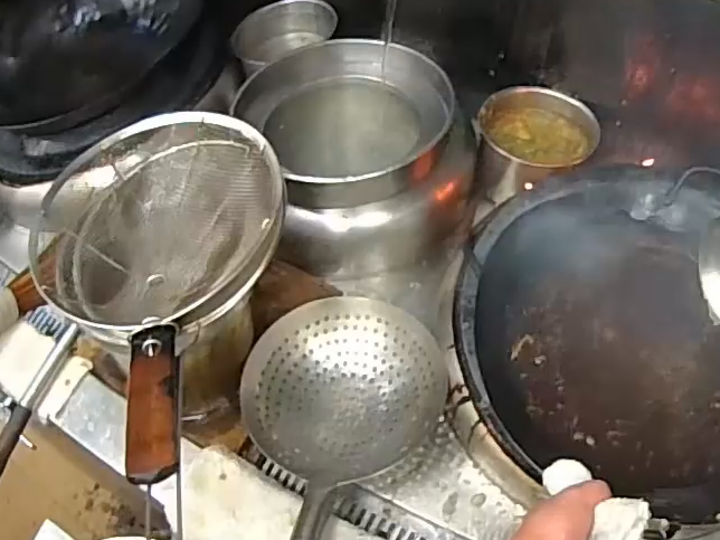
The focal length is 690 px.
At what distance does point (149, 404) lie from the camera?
1.646 ft

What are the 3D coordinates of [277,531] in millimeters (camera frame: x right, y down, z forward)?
(-97, 252, 661)

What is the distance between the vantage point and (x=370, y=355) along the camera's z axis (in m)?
0.833

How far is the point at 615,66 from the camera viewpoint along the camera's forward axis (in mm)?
900

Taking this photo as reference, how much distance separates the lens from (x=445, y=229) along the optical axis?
3.120ft

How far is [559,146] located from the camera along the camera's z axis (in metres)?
0.968

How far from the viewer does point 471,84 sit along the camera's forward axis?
1.061 m

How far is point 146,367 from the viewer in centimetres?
54.2

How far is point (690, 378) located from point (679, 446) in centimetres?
8.8

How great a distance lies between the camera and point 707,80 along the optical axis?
0.816 meters

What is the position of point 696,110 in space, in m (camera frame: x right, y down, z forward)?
(0.442, -0.230, 0.845)

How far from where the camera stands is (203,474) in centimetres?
69.7

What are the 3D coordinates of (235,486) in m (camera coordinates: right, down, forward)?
(-0.141, 0.213, 0.689)
